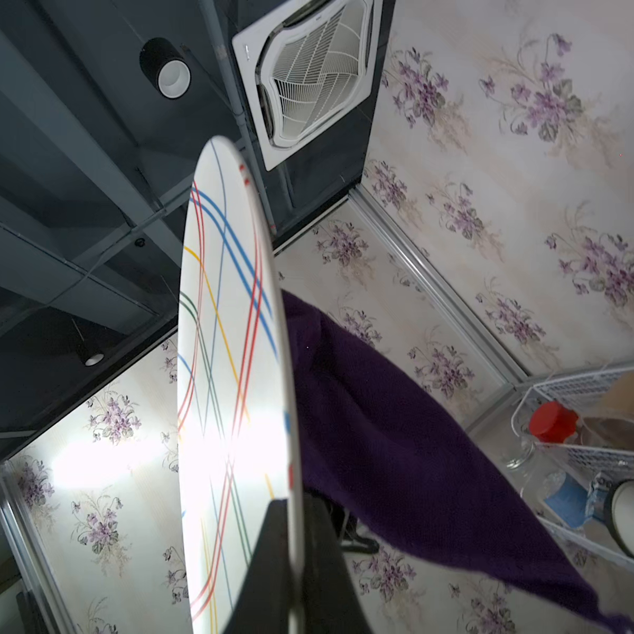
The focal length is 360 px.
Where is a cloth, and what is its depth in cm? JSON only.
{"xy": [390, 456], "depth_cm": 17.0}
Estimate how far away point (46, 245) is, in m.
2.267
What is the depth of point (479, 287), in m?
0.707
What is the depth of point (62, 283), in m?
2.448
